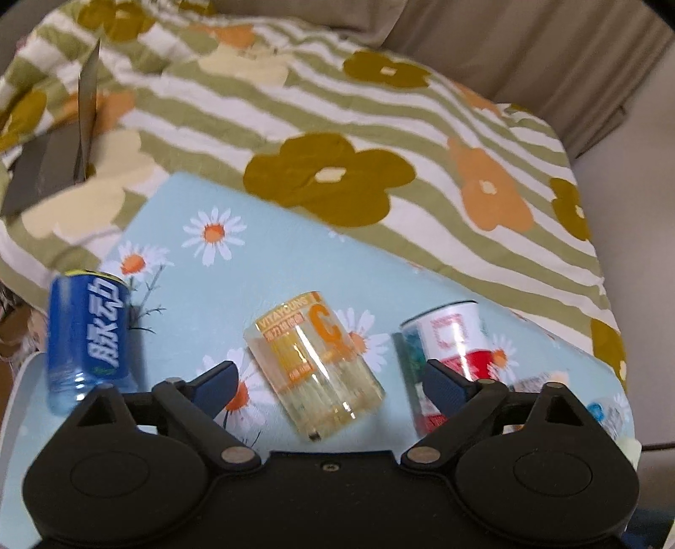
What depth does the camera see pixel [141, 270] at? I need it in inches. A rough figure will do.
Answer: 7 inches.
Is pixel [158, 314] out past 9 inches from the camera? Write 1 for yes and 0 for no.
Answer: 0
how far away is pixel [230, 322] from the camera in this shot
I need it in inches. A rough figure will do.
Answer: 7 inches.
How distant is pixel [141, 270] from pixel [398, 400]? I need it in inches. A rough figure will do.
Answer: 9 inches.
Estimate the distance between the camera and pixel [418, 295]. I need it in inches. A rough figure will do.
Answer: 10 inches.
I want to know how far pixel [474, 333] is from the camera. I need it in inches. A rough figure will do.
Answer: 7 inches.
